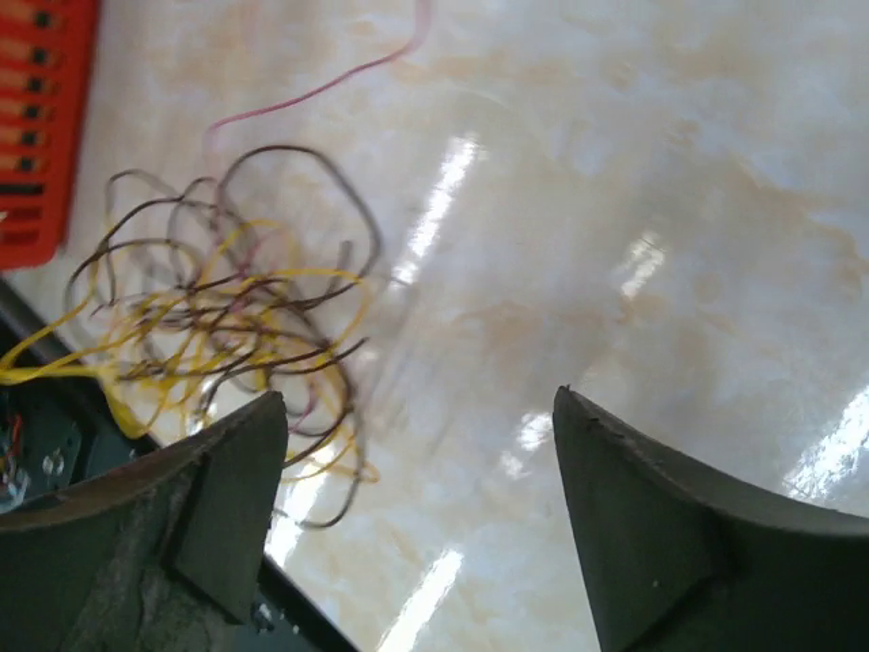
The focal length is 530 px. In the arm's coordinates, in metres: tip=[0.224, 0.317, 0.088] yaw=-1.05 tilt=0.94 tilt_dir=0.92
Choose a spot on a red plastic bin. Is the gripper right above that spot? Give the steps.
Red plastic bin: pixel (46, 34)
Going straight down, the gripper lands at: (504, 378)
Offset right in the image ≈ -0.237 m
Offset up in the image ≈ 0.168 m
Image right, in the arm's axes = (cos(yaw), sin(yaw)) = (cos(-1.05), sin(-1.05)) = (0.498, -0.867)
Image up, in the arm's axes = (-sin(yaw), cos(yaw)) = (0.867, 0.498)
Move = offset right × image right + offset up × image up = -0.237 × (0.498, -0.867) + 0.168 × (0.867, 0.498) = (0.028, 0.289) m
Target = tip + move = (0.224, 0.317) + (0.028, 0.289) = (0.252, 0.606) m
Distance to move = √(0.028² + 0.289²) = 0.290 m
Lined up (within 0.02 m)? 0.290 ≥ 0.02, so no
